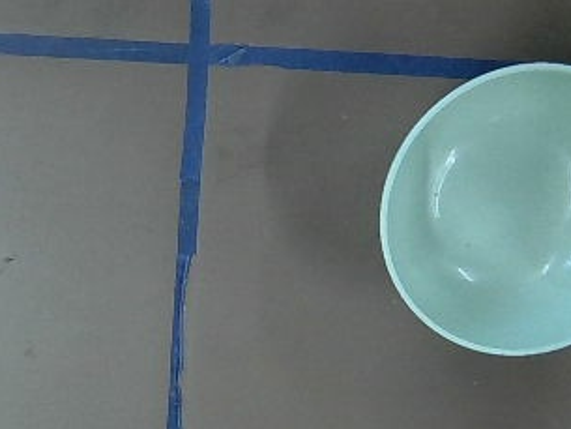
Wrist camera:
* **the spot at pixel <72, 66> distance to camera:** 44 cm
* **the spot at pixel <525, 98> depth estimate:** 44 cm
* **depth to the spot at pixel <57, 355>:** 46 cm
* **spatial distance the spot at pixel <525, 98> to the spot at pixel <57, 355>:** 27 cm
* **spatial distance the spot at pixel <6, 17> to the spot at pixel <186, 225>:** 14 cm
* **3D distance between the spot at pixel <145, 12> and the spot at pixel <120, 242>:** 12 cm
